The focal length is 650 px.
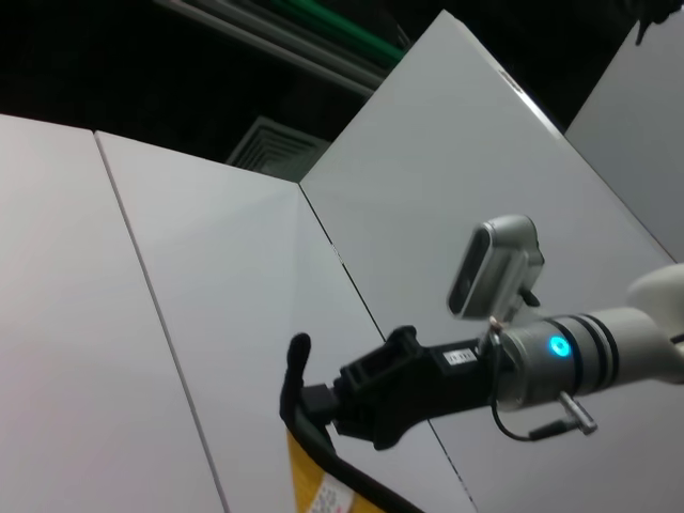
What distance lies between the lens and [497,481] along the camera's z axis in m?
0.82

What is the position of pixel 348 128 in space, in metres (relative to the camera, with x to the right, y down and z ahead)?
(0.023, -0.226, 1.116)

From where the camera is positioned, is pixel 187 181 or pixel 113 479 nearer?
pixel 113 479

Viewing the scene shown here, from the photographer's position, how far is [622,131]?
4.339 ft

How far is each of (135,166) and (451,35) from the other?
51.2 centimetres

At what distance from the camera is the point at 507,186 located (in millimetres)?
894

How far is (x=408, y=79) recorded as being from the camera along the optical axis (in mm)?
1042

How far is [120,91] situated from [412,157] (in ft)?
5.89

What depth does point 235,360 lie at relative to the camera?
0.77 m

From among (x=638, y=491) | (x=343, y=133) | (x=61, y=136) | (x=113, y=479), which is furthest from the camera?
(x=343, y=133)

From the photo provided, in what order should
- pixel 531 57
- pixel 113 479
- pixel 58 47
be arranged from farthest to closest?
pixel 531 57 > pixel 58 47 > pixel 113 479

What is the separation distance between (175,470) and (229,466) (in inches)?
2.32

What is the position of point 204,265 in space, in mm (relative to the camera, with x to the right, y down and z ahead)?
(-171, 7, 849)

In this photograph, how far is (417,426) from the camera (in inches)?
34.61

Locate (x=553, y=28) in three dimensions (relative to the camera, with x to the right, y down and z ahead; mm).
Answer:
(1226, -1311, 3704)

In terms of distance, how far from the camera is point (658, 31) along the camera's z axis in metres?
1.27

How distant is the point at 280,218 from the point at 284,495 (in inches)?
19.26

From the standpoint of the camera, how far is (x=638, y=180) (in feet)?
4.21

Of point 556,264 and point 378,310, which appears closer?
point 556,264

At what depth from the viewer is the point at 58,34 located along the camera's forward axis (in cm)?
221.5

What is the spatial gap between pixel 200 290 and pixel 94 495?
0.30m

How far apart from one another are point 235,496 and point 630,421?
1.445 ft

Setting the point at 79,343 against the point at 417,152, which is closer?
the point at 79,343
